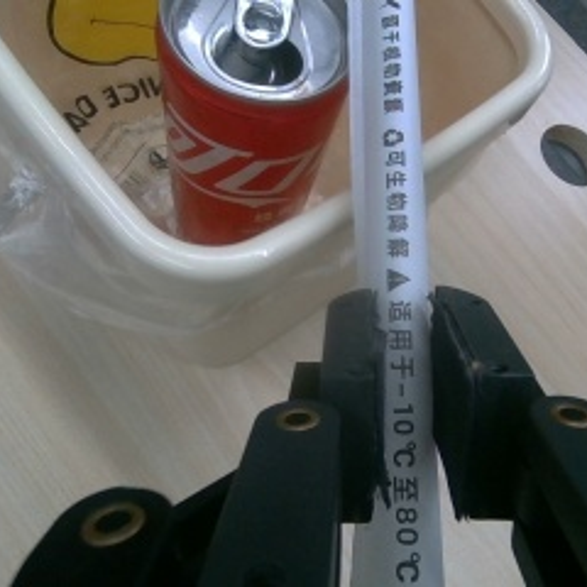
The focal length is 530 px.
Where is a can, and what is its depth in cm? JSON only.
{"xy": [245, 121], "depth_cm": 14.4}
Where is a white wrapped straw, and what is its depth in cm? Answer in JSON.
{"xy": [392, 209], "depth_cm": 10.1}
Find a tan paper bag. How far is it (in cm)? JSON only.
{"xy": [81, 74], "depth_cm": 23.9}
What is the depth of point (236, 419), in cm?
25.7
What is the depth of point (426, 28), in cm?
21.3
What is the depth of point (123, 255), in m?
0.127
